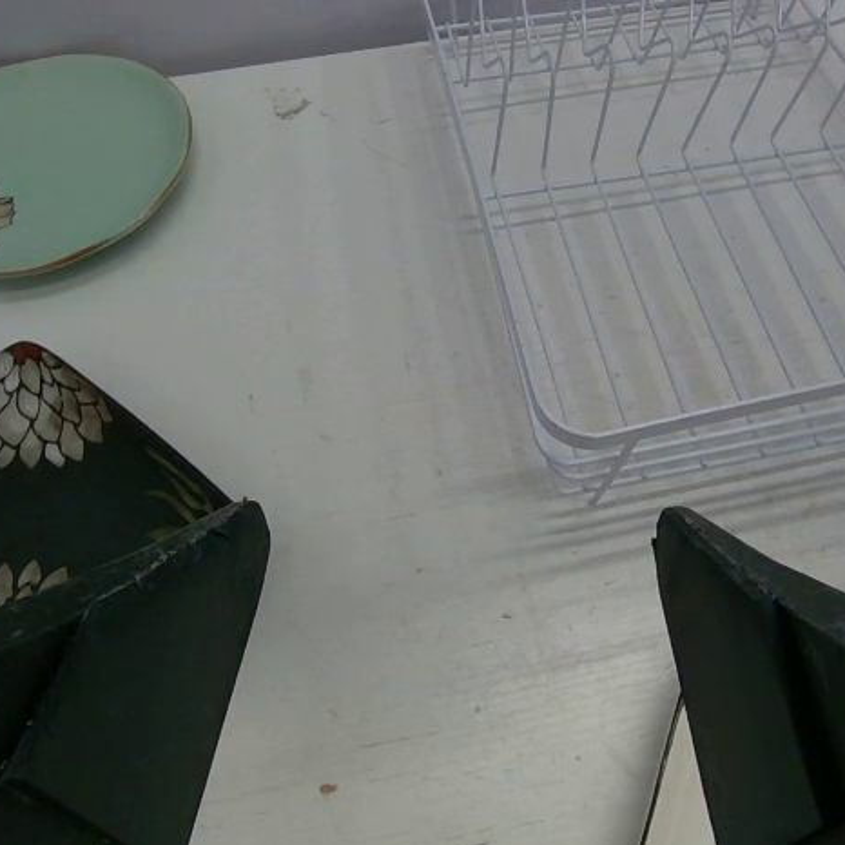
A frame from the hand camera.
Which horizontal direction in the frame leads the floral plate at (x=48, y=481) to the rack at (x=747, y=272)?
right
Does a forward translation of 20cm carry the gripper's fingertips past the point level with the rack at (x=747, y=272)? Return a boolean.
False
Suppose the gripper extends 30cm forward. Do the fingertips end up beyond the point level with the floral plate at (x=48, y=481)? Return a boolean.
True
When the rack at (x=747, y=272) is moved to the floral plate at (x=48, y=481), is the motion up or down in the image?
down
